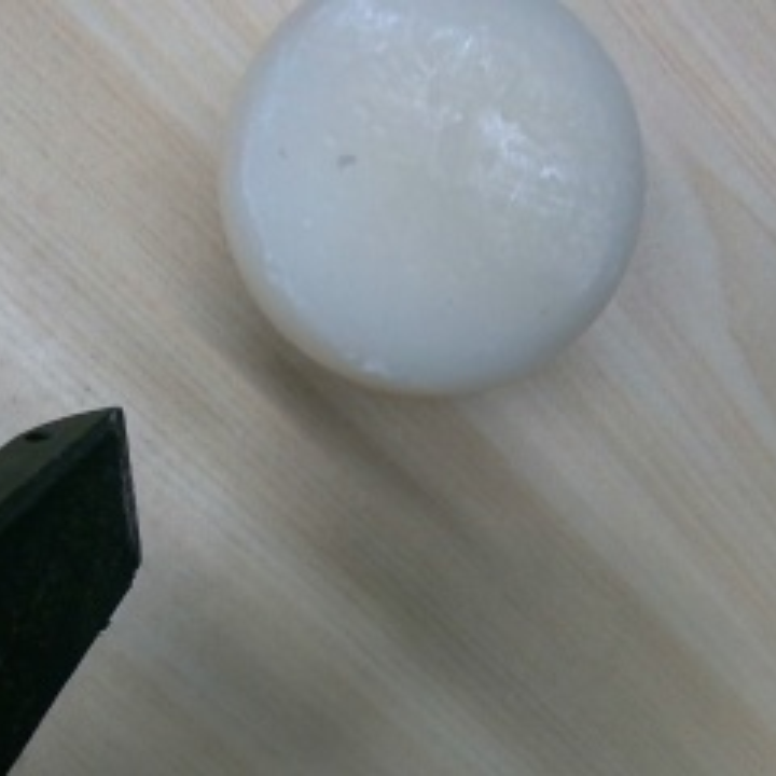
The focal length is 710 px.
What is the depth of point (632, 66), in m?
0.141
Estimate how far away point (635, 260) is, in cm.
14.5
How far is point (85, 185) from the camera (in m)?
0.129
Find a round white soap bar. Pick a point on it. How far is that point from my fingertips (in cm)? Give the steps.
Where the fingertips would meet: at (468, 428), depth ≈ 11.2 cm
Round white soap bar: at (434, 160), depth ≈ 9.9 cm
Ahead = object depth − fingertip depth = 9.9 − 11.2 = -1.3 cm
Right of the fingertips ≈ -0.6 cm
Down from the fingertips ≈ -3.8 cm
Total distance = √(ahead² + right² + down²) = √((-1.3)² + (-0.6)² + (-3.8)²) = 4.1 cm
